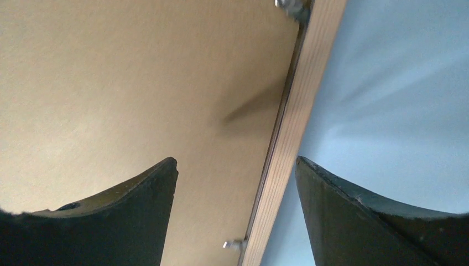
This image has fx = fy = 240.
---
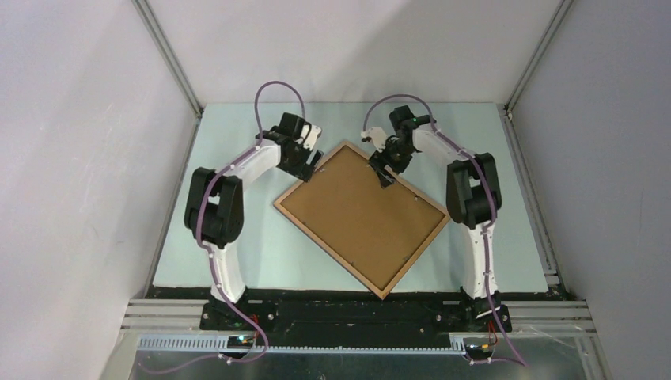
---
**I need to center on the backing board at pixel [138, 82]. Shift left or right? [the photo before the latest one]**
left

